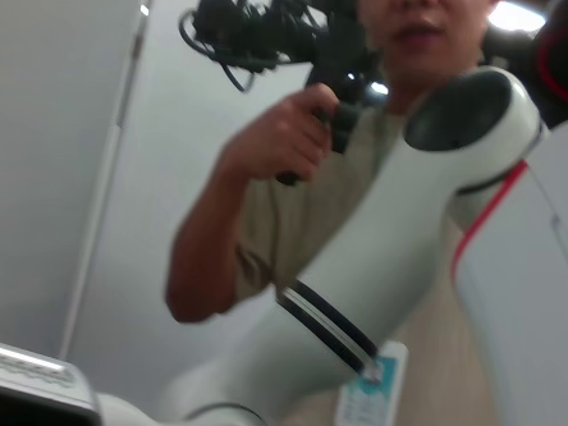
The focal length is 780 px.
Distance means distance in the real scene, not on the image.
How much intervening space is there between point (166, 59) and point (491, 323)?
104.9cm

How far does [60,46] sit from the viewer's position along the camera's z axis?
4.305ft

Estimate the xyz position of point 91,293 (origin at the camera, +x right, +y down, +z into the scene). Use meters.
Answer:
(-0.306, 0.129, 1.224)

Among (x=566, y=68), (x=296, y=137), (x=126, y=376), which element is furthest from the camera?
(x=126, y=376)

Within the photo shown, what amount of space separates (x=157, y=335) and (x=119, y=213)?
21.0 cm

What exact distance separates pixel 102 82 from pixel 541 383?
1077mm

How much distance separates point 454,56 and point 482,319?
536mm

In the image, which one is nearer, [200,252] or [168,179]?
[200,252]

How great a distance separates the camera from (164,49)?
134.2cm

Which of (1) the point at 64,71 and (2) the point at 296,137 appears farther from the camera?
(1) the point at 64,71

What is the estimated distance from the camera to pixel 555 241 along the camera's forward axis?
36.4 centimetres

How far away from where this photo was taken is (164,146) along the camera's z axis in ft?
4.28

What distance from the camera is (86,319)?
1.21 metres

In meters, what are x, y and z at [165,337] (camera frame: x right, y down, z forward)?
(-0.192, 0.202, 1.254)

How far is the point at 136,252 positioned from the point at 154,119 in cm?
23.1

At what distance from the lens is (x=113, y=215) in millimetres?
1257

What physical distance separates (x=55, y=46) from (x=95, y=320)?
47.3cm

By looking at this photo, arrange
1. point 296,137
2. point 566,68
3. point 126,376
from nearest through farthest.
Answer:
1. point 566,68
2. point 296,137
3. point 126,376

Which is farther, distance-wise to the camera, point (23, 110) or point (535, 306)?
point (23, 110)

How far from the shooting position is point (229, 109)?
1355 millimetres

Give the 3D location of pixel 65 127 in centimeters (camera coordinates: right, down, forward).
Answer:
(-36.3, -14.3, 127.8)

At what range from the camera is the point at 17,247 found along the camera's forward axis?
4.021 feet

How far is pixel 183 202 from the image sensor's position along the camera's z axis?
1296 millimetres
